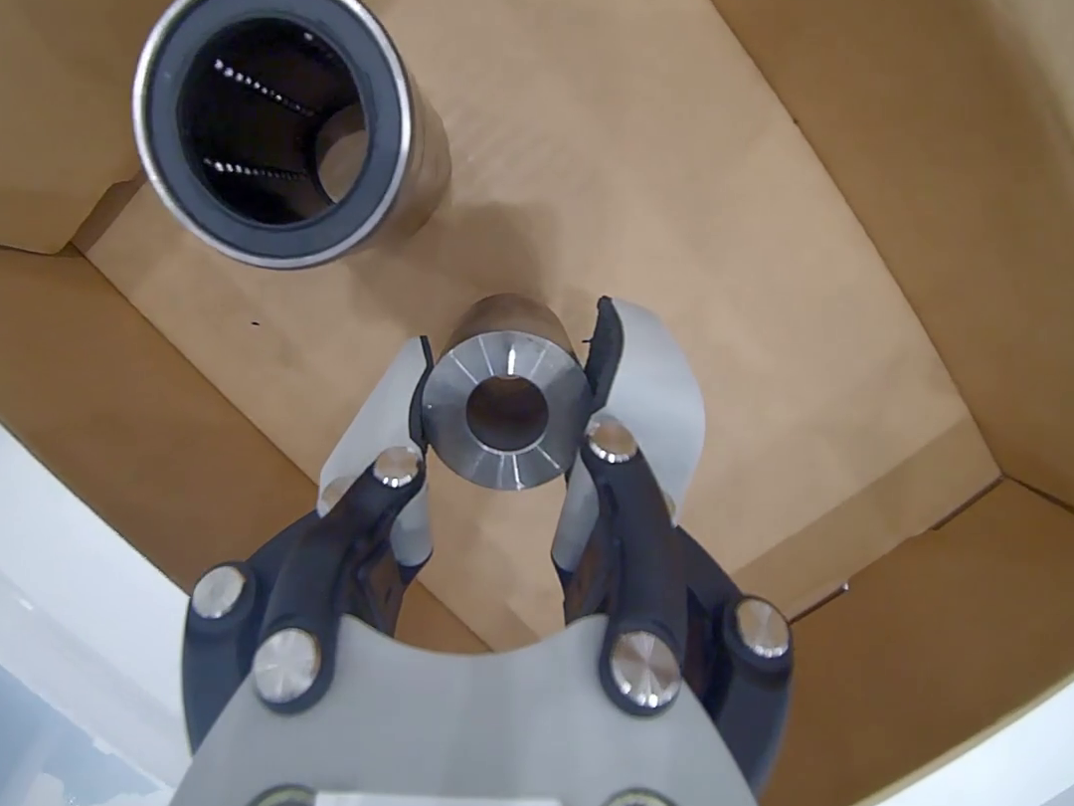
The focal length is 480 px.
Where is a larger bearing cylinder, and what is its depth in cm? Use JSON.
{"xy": [273, 116], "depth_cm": 11.1}
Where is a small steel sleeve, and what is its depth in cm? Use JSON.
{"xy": [504, 420], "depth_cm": 10.9}
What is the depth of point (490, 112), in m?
0.140
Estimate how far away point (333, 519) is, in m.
0.078
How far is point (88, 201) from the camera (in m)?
0.147
